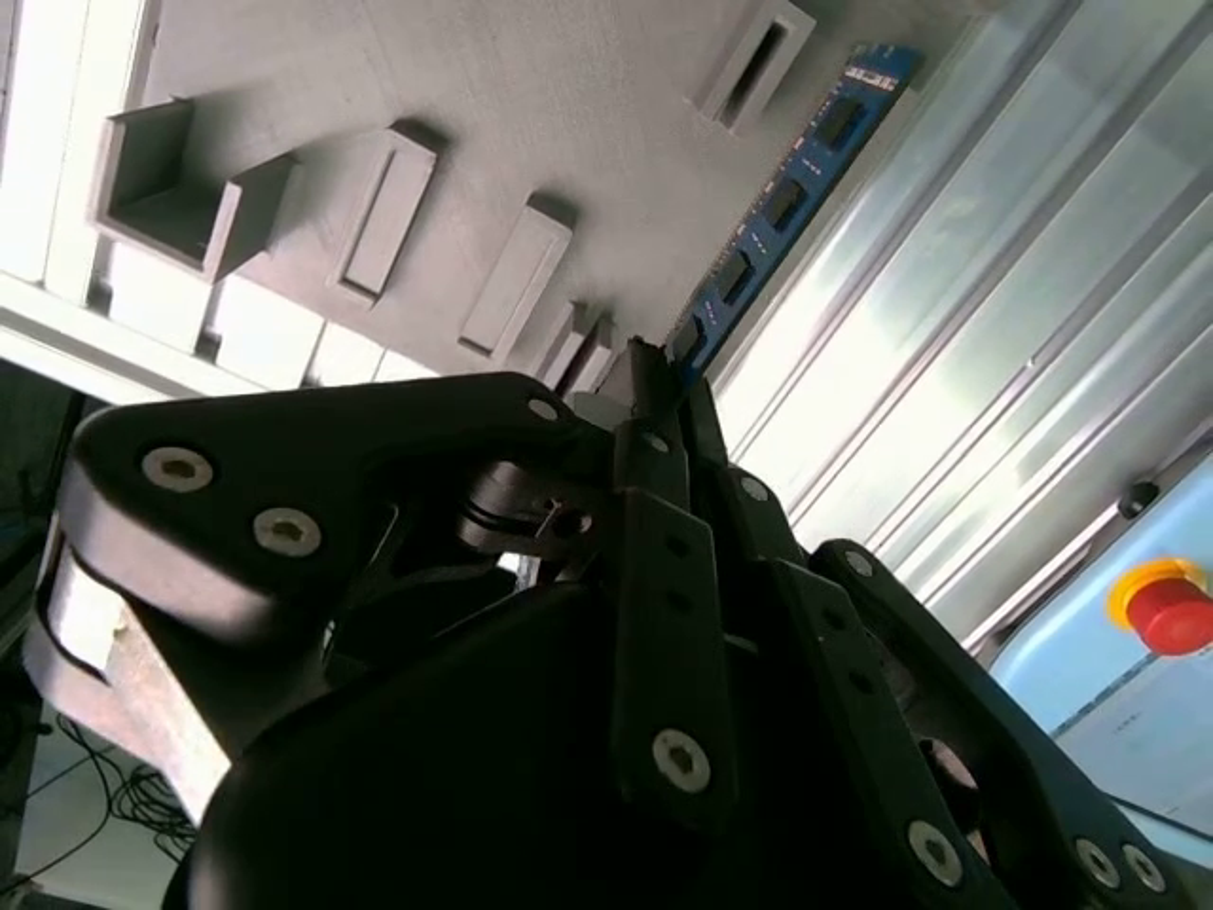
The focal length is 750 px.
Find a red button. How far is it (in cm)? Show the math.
Location: (1168, 611)
Opposite edges: (1170, 579), (1170, 655)
Apparent span = 655 - 579 = 76 px
True span ~ 2.9 cm
Depth = focal length * true span / apparent span = 750 * 2.9 / 76 = 28.6 cm
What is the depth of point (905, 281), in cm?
26.3
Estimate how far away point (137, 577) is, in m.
0.071
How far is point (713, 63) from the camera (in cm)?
22.3
